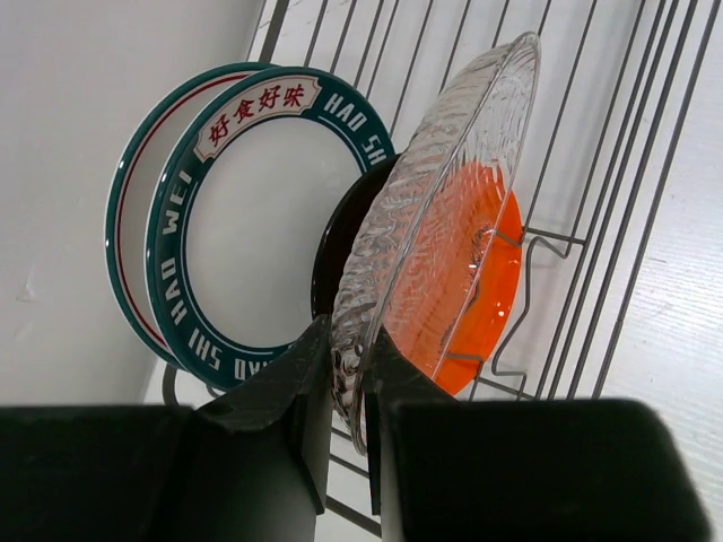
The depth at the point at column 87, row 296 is 415 millimeters.
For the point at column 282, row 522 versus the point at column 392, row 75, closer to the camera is the point at column 282, row 522.
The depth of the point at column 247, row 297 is 267 millimeters.
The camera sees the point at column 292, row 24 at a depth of 430 millimeters.
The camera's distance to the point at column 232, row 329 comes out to 262 millimeters.
